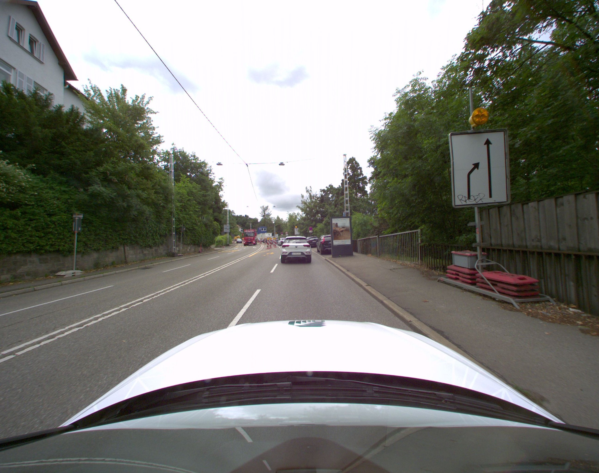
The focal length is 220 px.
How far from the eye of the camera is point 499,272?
4553 millimetres

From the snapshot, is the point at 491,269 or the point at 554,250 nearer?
the point at 554,250

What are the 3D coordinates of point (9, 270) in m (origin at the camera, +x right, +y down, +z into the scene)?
(-11.56, 1.38, 8.80)

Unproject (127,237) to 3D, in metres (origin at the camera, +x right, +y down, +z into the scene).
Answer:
(-11.77, 0.12, 14.95)

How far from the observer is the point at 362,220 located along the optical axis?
2175 centimetres

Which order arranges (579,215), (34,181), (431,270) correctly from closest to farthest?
(579,215) < (431,270) < (34,181)

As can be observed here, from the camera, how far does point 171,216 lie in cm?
2001

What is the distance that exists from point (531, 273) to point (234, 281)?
25.6 feet

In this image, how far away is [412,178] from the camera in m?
6.52

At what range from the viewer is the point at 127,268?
13368 millimetres

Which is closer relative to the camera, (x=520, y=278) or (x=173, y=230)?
(x=520, y=278)

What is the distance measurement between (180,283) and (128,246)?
1076cm

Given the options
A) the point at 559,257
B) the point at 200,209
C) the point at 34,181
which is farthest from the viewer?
the point at 200,209

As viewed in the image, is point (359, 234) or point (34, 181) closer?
point (34, 181)

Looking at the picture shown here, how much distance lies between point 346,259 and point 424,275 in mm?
5812

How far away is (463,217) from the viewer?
28.5 feet

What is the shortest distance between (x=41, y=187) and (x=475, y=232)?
16.5m

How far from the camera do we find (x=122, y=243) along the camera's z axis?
14673 millimetres

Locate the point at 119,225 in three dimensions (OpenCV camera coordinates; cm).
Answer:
(-1150, -59, 1395)

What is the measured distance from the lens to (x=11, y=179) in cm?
857

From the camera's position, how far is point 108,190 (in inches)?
488

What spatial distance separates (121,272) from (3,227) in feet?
15.6

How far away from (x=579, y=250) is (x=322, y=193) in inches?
1850
